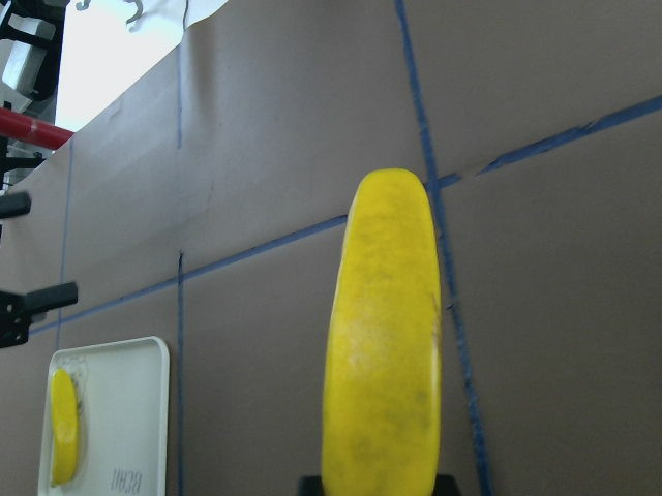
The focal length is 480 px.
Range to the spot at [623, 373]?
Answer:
Around 12.5in.
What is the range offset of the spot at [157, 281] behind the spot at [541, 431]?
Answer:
14.3in, approximately.
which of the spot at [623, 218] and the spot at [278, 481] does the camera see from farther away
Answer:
Probably the spot at [278, 481].
